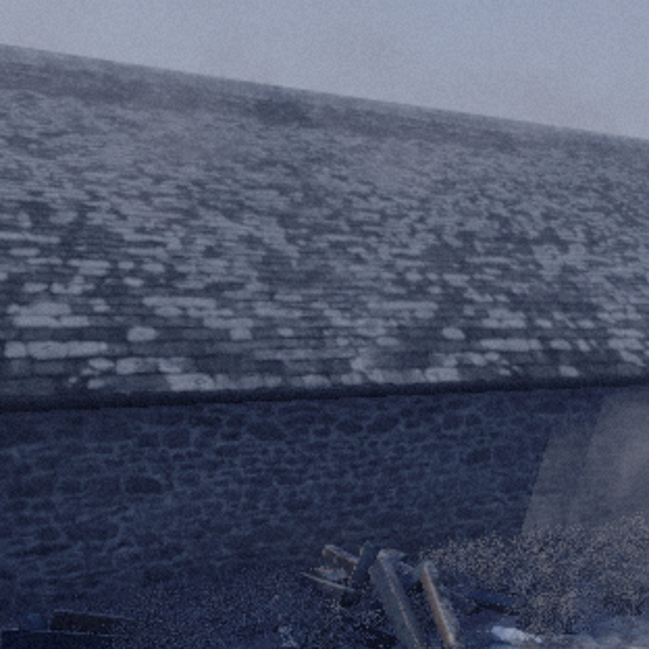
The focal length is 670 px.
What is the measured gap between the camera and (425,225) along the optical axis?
42.8 ft

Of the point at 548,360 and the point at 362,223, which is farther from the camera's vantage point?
the point at 362,223

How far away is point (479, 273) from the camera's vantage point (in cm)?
1200

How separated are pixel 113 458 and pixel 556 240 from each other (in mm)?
9320

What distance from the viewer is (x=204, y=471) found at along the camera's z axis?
8.95 m

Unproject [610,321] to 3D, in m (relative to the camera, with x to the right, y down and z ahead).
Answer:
(5.16, -0.09, 11.49)

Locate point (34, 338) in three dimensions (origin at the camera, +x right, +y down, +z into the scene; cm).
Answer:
(-344, 27, 915)

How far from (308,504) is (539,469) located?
12.4 ft

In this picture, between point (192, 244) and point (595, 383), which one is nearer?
point (595, 383)

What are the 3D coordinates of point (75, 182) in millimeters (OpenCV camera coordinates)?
(-3752, -2086, 12159)

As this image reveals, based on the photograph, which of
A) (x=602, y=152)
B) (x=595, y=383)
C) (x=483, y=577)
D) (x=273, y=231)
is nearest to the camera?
(x=483, y=577)

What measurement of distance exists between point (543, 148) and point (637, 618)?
1289cm

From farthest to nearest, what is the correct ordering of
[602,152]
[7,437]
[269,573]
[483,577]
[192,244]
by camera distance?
[602,152]
[192,244]
[269,573]
[7,437]
[483,577]

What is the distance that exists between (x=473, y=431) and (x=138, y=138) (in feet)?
27.0

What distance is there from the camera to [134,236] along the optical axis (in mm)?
11228

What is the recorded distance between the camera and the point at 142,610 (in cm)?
812

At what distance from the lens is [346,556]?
28.9ft

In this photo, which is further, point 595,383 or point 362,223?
point 362,223

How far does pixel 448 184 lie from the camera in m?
14.6

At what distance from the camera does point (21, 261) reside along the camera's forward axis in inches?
405

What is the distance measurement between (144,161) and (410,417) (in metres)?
6.79

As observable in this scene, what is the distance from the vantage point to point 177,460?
8.89 meters

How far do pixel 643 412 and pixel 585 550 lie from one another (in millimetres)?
2935
